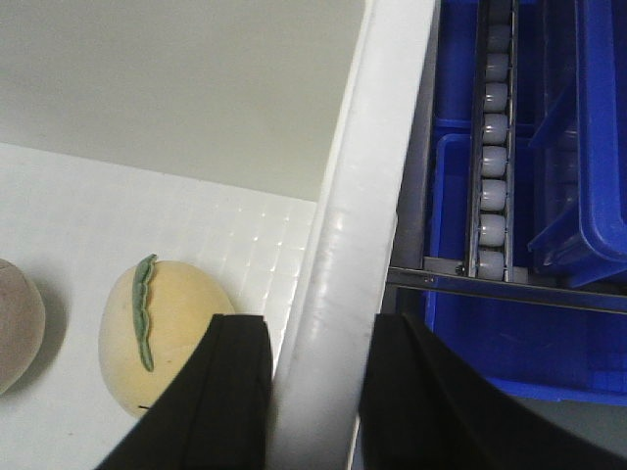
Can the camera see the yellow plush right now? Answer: yes
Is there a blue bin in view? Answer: yes
